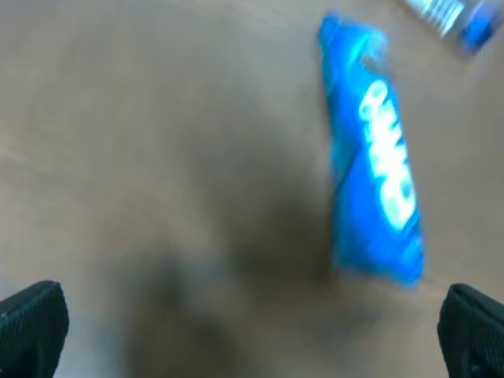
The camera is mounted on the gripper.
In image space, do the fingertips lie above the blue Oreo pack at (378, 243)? No.
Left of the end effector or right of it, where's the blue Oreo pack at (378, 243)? Right, as far as I can tell.
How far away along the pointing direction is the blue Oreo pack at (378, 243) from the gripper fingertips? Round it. I'd say 10 cm.
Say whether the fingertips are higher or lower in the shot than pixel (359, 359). The fingertips are higher in the shot.
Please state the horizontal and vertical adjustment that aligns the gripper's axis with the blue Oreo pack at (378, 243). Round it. Move 7 cm right and 6 cm down.
